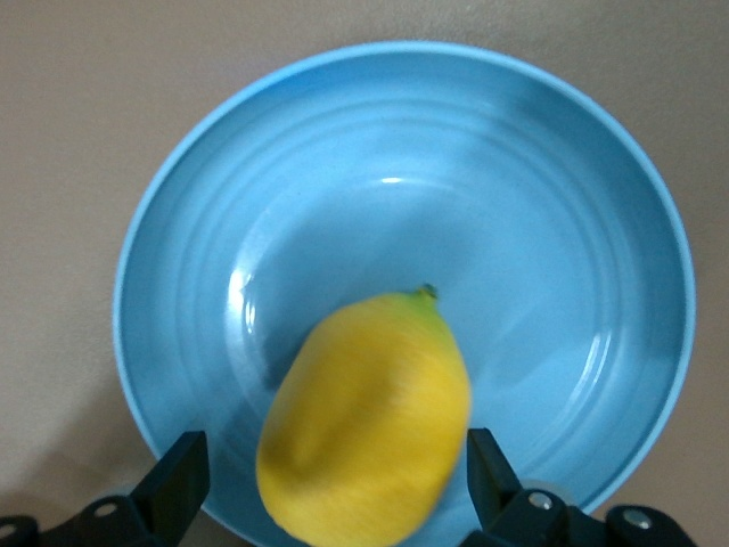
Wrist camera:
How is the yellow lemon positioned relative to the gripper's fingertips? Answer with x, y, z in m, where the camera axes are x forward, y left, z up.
(-0.033, -0.010, 0.016)
